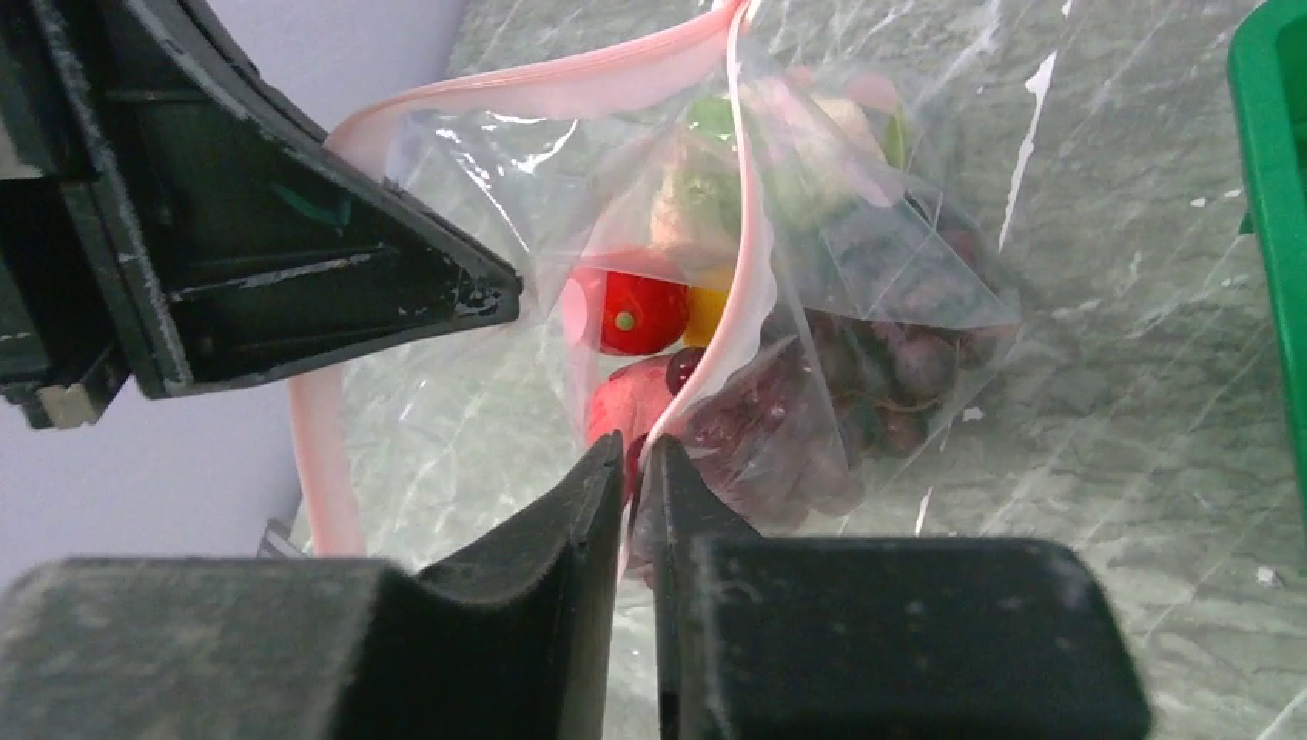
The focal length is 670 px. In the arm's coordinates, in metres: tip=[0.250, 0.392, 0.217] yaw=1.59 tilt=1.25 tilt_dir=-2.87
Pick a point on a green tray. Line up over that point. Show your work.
Green tray: at (1267, 47)
Where the gripper would land: (914, 512)
Gap right in the image: about 0.146 m
Gap up in the image: about 0.137 m
Image right, in the arm's axes = (cos(yaw), sin(yaw)) = (cos(1.59), sin(1.59)) = (-0.019, 1.000)
Image up, in the arm's axes = (-sin(yaw), cos(yaw)) = (-1.000, -0.019)
Move = gap right * image right + gap up * image up = 0.146 * (-0.019, 1.000) + 0.137 * (-1.000, -0.019) = (-0.140, 0.143) m
Goal = tip + move = (0.250, 0.392) + (-0.140, 0.143) = (0.110, 0.535) m
Distance to move = sqrt((-0.140)^2 + 0.143^2) = 0.200 m
Already lined up (within 0.02 m)? 0.200 >= 0.02, so no
